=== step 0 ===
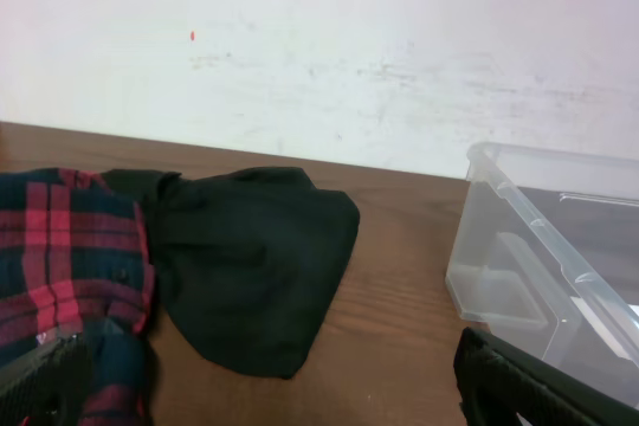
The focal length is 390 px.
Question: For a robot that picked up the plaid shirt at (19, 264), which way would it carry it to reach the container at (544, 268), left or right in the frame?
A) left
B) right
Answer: B

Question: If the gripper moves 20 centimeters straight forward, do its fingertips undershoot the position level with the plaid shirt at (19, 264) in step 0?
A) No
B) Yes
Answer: A

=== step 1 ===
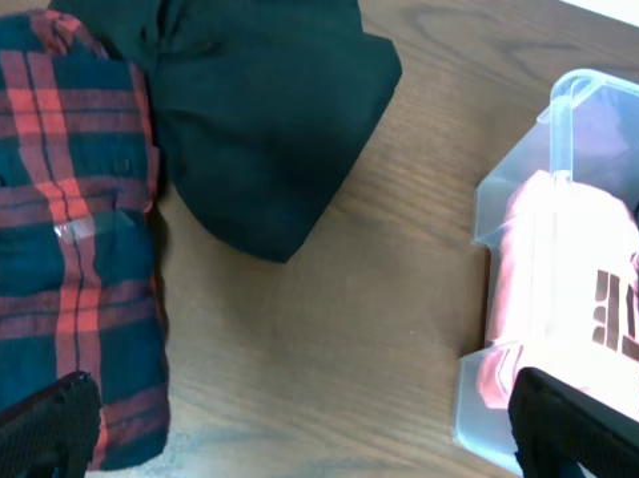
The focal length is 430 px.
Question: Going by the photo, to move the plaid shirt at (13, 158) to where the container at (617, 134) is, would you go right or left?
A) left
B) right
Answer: B

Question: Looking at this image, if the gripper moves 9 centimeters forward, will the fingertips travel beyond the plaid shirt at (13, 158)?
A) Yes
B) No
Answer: B

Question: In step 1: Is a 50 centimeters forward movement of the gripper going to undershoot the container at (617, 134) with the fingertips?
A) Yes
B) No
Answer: B

